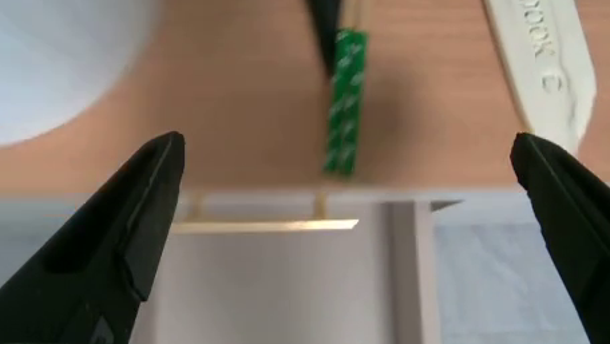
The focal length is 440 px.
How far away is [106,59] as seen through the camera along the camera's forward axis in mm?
213

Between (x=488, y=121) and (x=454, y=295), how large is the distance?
2.611 feet

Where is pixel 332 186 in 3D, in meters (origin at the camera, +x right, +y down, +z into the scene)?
(0.015, 0.008, 0.243)

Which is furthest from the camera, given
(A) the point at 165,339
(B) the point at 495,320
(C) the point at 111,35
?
(B) the point at 495,320

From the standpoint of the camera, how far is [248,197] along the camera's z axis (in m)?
0.239

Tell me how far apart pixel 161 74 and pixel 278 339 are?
45.9 cm

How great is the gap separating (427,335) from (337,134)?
1.107ft

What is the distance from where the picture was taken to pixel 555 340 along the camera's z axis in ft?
3.040

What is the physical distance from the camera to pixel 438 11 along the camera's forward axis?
25.8cm

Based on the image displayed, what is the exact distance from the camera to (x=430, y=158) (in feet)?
0.807

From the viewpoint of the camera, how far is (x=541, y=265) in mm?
970

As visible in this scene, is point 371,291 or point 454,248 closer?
point 371,291

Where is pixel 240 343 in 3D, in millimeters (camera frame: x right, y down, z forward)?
(-88, 232, 605)

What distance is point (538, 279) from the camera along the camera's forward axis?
37.94 inches

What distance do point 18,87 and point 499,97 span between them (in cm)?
24.4

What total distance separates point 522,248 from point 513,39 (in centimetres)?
85.5

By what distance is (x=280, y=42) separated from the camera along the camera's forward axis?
0.835ft

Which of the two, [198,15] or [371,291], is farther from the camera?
[371,291]

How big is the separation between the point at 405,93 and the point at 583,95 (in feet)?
0.334

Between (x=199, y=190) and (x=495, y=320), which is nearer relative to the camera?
(x=199, y=190)

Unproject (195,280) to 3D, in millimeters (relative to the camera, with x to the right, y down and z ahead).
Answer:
(-150, 149, 613)

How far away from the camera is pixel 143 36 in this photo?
24.0 cm

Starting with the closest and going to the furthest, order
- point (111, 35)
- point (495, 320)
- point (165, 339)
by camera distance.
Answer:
point (111, 35), point (165, 339), point (495, 320)
